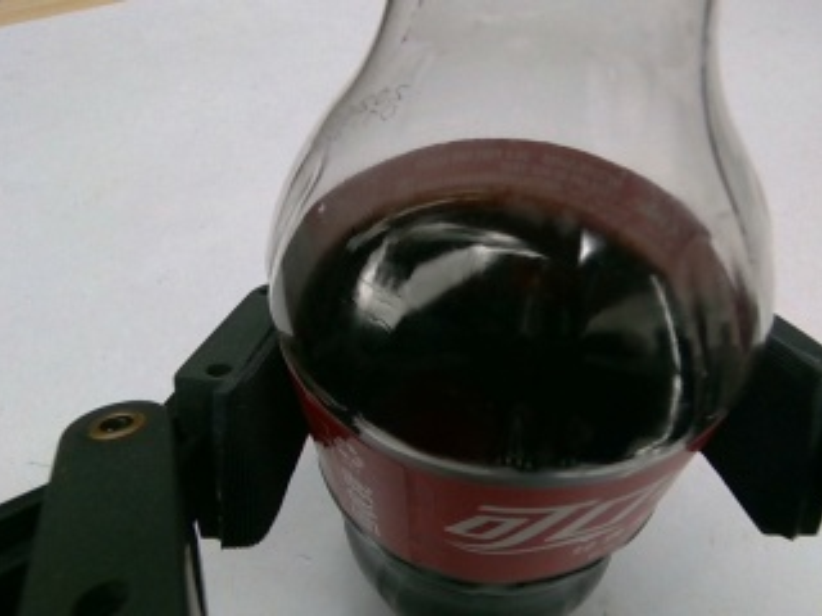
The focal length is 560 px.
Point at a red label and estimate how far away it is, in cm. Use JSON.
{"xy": [499, 532], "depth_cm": 7.3}
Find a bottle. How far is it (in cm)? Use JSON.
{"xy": [522, 252], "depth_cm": 6.7}
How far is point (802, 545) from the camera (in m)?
0.15
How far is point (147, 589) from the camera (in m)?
0.05
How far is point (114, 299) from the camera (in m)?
0.20
